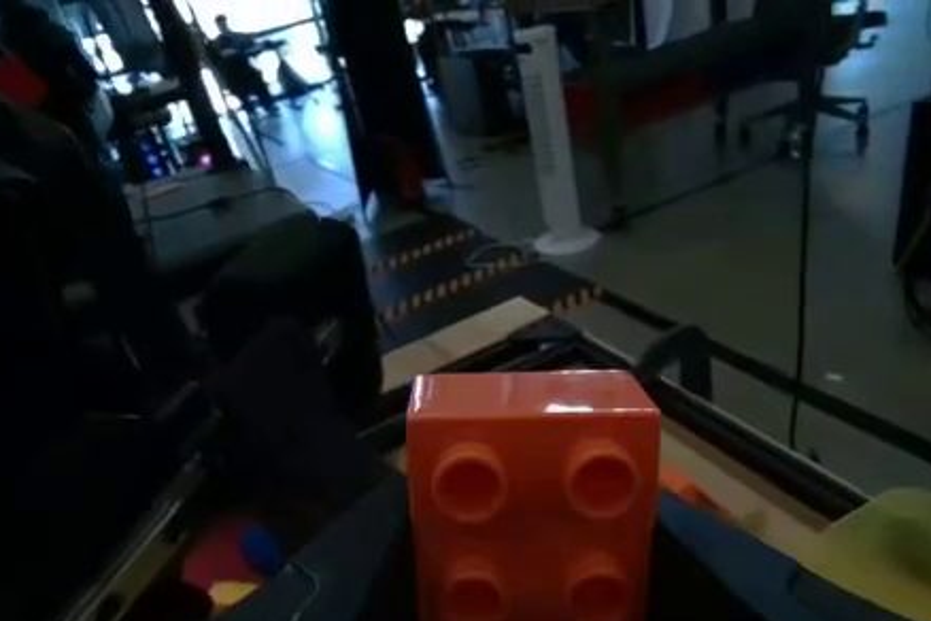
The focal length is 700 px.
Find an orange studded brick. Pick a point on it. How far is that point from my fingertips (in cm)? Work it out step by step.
Where the fingertips would meet: at (532, 505), depth ≈ 10.9 cm
Orange studded brick: at (534, 541), depth ≈ 8.9 cm
Ahead = object depth - fingertip depth = 8.9 - 10.9 = -2.0 cm
Right of the fingertips ≈ -0.2 cm
Down from the fingertips ≈ 0.1 cm
Straight-line distance = √(ahead² + right² + down²) = √((-2.0)² + (-0.2)² + 0.1²) = 2.0 cm
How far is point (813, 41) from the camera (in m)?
3.143
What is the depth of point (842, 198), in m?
2.941
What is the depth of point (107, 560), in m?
0.134
